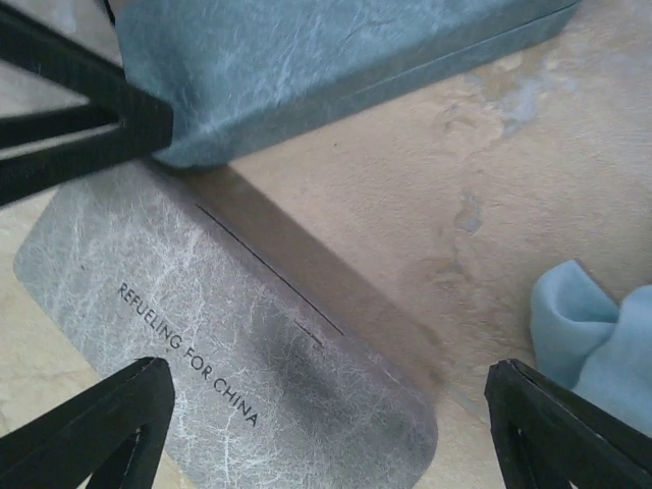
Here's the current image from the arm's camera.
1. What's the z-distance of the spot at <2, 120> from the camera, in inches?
5.9 in
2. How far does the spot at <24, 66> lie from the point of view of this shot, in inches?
3.8 in
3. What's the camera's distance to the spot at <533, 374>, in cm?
8.2 cm
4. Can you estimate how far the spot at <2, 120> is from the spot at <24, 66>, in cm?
7.2 cm
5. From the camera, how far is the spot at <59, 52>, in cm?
10.0 cm
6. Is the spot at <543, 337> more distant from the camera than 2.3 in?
Yes
